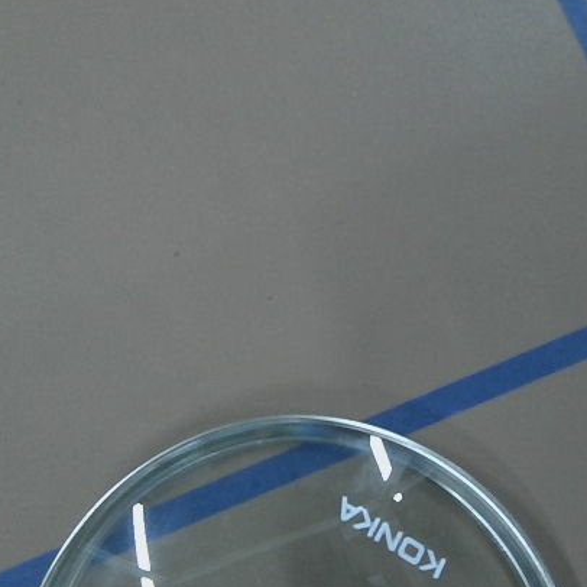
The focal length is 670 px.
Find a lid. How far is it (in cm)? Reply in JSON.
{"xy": [282, 550], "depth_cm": 22.0}
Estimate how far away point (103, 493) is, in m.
0.23
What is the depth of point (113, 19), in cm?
24.7
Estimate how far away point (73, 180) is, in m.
0.24
